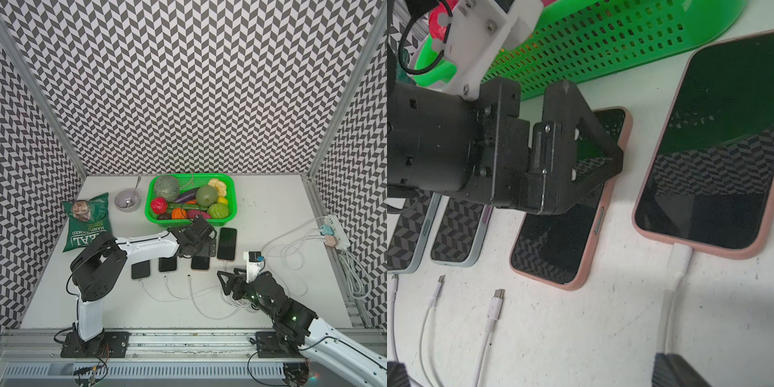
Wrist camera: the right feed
- Am I right that pixel [578, 323] is closer to the camera than pixel [419, 217], or not?
A) No B) Yes
- B) Yes
- Which is nearer to the camera, would you say: the big pink-cased phone at pixel [724, 142] or pixel [441, 278]?
A) the big pink-cased phone at pixel [724, 142] B) pixel [441, 278]
- A) the big pink-cased phone at pixel [724, 142]
- Distance of pixel [403, 353] from camera < 500 mm?
A) Yes B) No
- A) Yes
- what is distance between pixel [645, 85] and the big pink-cased phone at pixel [724, 142]
A) 162 mm B) 301 mm C) 47 mm D) 87 mm
- D) 87 mm
- Pixel [578, 323] from pixel [403, 353], distance?
A) 526 mm B) 305 mm C) 177 mm
- C) 177 mm
- depth of pixel [665, 124]
A) 460 mm B) 244 mm C) 866 mm
- B) 244 mm
- Would you say pixel [628, 171] sits under 400 mm away from the camera?
A) No B) Yes
- B) Yes
- Pixel [441, 278] from pixel [628, 171], distance?
A) 105 mm B) 193 mm
- B) 193 mm
